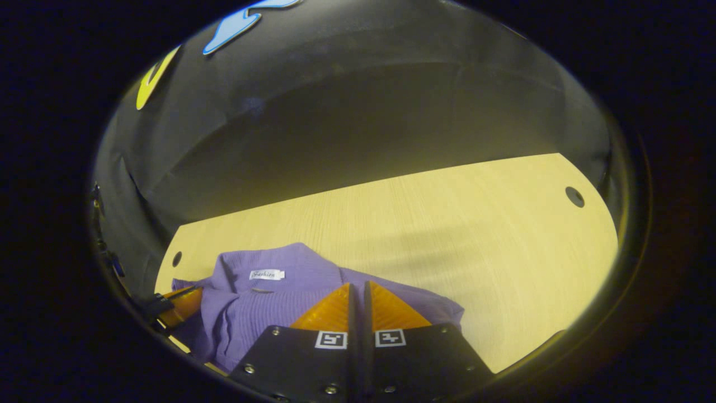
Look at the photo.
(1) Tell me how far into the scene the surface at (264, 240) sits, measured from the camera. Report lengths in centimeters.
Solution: 23.8
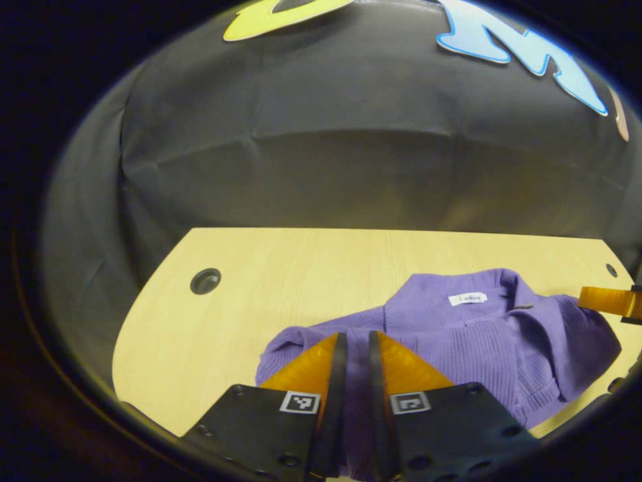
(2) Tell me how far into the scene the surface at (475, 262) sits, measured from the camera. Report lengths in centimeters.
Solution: 26.5
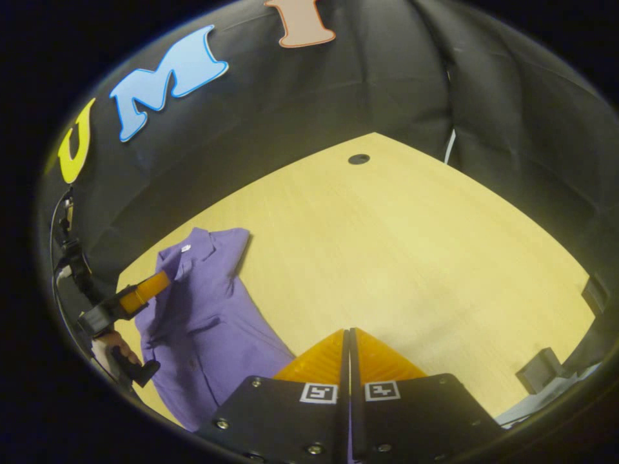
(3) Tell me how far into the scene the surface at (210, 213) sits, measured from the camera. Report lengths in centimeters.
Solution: 55.4
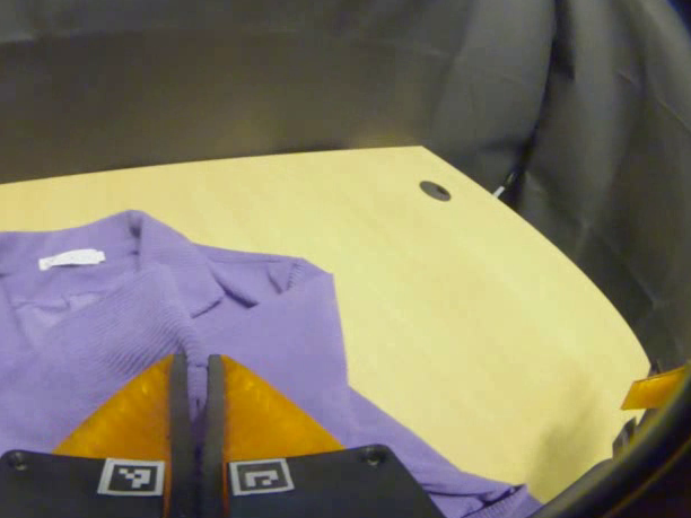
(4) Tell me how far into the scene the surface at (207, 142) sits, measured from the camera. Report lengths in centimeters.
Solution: 39.9
